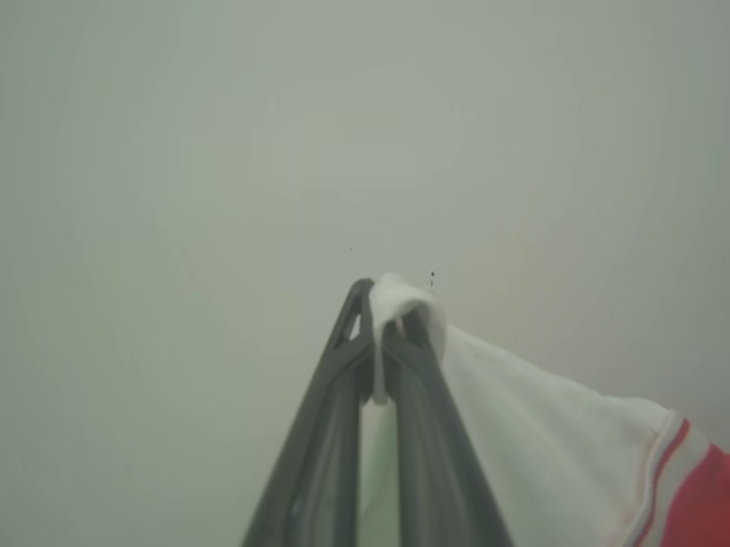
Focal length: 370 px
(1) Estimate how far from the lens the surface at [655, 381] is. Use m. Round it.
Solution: 0.44 m
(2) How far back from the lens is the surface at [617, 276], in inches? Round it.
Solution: 18 in
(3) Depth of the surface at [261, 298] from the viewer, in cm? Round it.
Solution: 42 cm
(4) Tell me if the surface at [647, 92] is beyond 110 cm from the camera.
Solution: no
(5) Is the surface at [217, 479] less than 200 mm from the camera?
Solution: no
